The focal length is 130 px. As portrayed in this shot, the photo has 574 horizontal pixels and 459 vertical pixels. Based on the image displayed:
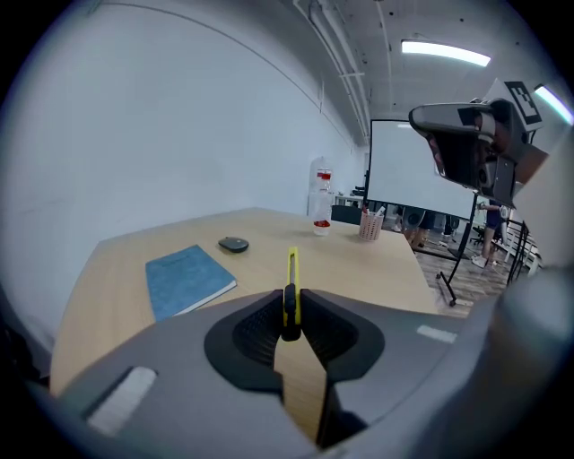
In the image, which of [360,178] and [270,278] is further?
[360,178]

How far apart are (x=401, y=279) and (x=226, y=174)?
3.186 ft

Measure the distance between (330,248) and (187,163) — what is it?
80.0cm

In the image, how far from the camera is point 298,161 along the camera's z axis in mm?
1409

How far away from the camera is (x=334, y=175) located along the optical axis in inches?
96.87

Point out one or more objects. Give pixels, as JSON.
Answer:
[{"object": "utility knife", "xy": [292, 274]}]

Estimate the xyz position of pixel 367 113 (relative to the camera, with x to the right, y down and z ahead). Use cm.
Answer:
(165.9, -239.1, 210.9)

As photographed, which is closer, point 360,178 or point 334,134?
point 334,134

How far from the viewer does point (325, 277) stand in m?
0.265

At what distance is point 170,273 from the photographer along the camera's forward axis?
22.1 centimetres

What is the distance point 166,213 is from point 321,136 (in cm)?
205.2

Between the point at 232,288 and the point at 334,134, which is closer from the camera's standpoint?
the point at 232,288

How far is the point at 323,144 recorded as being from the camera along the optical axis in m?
1.828

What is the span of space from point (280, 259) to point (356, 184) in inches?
192.63

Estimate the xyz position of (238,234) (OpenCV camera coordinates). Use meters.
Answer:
(-0.184, 0.029, 0.477)

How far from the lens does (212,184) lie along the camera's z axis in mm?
732

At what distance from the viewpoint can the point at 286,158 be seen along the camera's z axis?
1236 mm

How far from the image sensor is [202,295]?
18.7cm
